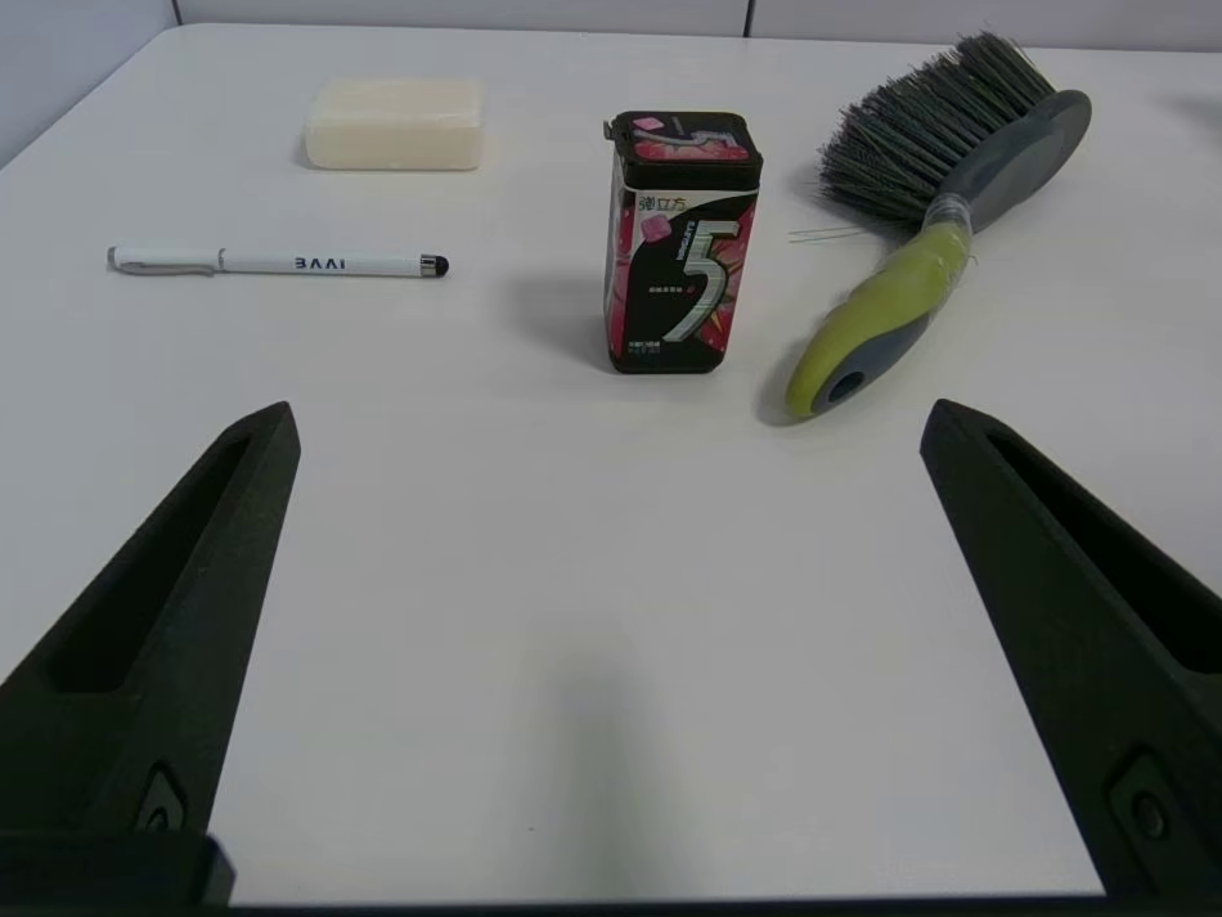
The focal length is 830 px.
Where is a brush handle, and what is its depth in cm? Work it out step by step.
Pixel: (870, 333)
Endpoints: (855, 288), (914, 342)
Size in pixels = √((914 - 855)² + (342 - 288)²) = 80 px
Physical size ≈ 2.8 cm
Distance from the camera = focal length × physical size / size in pixels = 830 × 2.8 / 80 = 29.1 cm
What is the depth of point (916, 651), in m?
0.212
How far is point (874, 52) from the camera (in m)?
0.574
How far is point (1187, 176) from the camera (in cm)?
43.9
